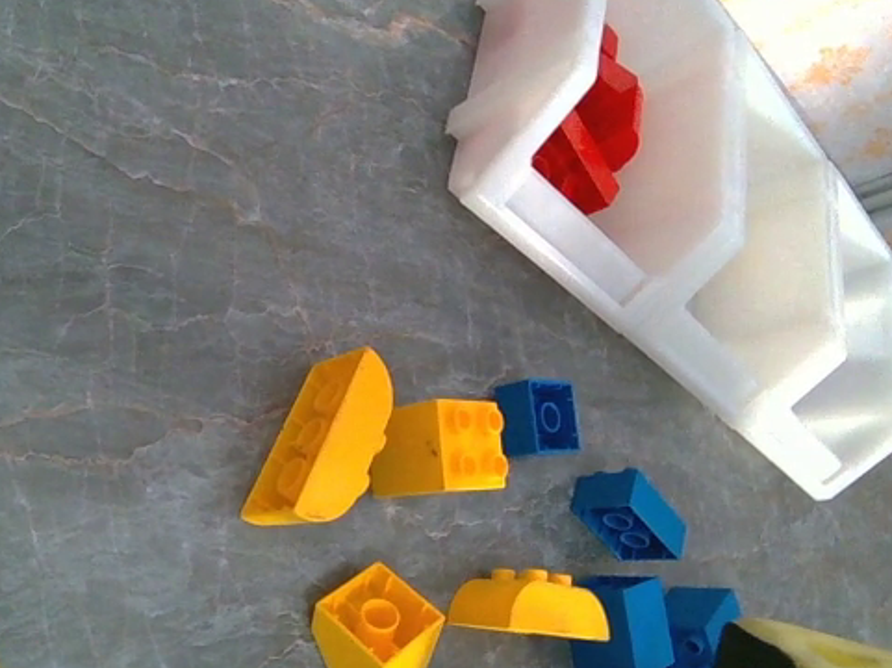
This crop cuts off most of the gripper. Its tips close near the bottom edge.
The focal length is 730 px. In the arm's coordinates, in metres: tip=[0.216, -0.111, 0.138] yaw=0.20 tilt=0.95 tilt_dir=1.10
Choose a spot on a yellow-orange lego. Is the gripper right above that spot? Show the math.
Yellow-orange lego: at (377, 629)
Going straight down, the gripper lands at: (30, 614)
Offset right in the image: about 0.102 m
Offset up in the image: about -0.009 m
Image right, in the arm's axes = (cos(yaw), sin(yaw)) = (cos(0.20), sin(0.20)) = (0.980, 0.199)
Image up, in the arm's axes = (-sin(yaw), cos(yaw)) = (-0.199, 0.980)
Move = offset right * image right + offset up * image up = 0.102 * (0.980, 0.199) + (-0.009) * (-0.199, 0.980) = (0.102, 0.011) m
New position = tip + move = (0.216, -0.111) + (0.102, 0.011) = (0.318, -0.100) m
Length of the move = sqrt(0.102^2 + 0.011^2) = 0.103 m
Lined up (within 0.02 m)? 0.103 >= 0.02, so no
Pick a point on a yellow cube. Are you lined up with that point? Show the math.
Yellow cube: at (444, 448)
Going straight down, the gripper lands at: (30, 614)
Offset right in the image: about 0.119 m
Offset up in the image: about 0.050 m
Image right, in the arm's axes = (cos(yaw), sin(yaw)) = (cos(0.20), sin(0.20)) = (0.980, 0.199)
Image up, in the arm's axes = (-sin(yaw), cos(yaw)) = (-0.199, 0.980)
Move = offset right * image right + offset up * image up = 0.119 * (0.980, 0.199) + 0.050 * (-0.199, 0.980) = (0.107, 0.073) m
New position = tip + move = (0.216, -0.111) + (0.107, 0.073) = (0.323, -0.038) m
Length of the move = sqrt(0.107^2 + 0.073^2) = 0.130 m
Lined up (within 0.02 m)? 0.130 >= 0.02, so no
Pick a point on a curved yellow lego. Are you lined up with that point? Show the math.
Curved yellow lego: at (538, 602)
Going straight down, the gripper lands at: (30, 614)
Offset right in the image: about 0.174 m
Offset up in the image: about -0.003 m
Image right, in the arm's axes = (cos(yaw), sin(yaw)) = (cos(0.20), sin(0.20)) = (0.980, 0.199)
Image up, in the arm's axes = (-sin(yaw), cos(yaw)) = (-0.199, 0.980)
Move = offset right * image right + offset up * image up = 0.174 * (0.980, 0.199) + (-0.003) * (-0.199, 0.980) = (0.171, 0.032) m
New position = tip + move = (0.216, -0.111) + (0.171, 0.032) = (0.387, -0.079) m
Length of the move = sqrt(0.171^2 + 0.032^2) = 0.174 m
Lined up (within 0.02 m)? 0.174 >= 0.02, so no
